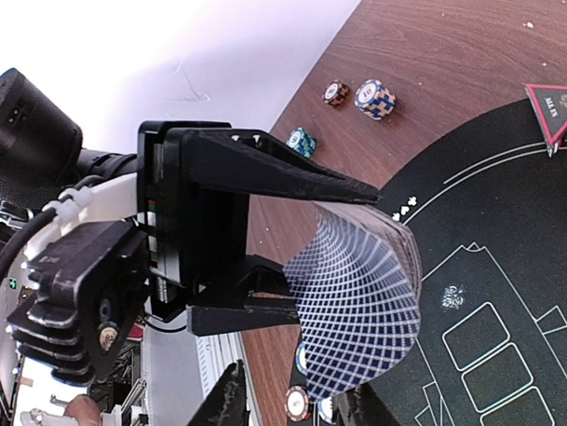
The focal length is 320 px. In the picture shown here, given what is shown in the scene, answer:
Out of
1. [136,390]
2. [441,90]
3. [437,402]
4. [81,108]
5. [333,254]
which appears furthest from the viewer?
[136,390]

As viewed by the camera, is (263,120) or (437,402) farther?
(263,120)

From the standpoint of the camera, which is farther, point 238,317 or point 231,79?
point 231,79

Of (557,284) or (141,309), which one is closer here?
(141,309)

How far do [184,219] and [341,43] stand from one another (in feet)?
1.583

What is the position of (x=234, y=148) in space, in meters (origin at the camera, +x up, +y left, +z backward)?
(0.024, 0.019, -0.116)

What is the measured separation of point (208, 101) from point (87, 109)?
0.256 meters

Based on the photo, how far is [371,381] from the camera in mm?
243

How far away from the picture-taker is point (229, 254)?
0.175m

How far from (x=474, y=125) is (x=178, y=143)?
24.7 centimetres

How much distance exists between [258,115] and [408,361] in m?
0.534

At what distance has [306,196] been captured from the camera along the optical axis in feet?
0.395

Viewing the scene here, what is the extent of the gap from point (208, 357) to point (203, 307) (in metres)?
0.426

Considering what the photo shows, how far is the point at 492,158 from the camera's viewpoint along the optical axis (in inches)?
8.47

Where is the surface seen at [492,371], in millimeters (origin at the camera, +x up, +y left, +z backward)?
(-109, -142, -164)

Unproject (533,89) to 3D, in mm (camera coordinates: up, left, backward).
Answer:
(97, -199, -183)

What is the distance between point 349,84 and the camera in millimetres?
426

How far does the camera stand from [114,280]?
0.082 meters

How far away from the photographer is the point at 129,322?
0.095 meters

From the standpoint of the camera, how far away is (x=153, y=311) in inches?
5.91

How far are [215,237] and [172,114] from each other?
1.715 feet

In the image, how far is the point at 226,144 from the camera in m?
0.116

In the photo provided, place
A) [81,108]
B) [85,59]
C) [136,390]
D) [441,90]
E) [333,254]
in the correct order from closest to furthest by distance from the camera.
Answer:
[333,254], [441,90], [85,59], [81,108], [136,390]
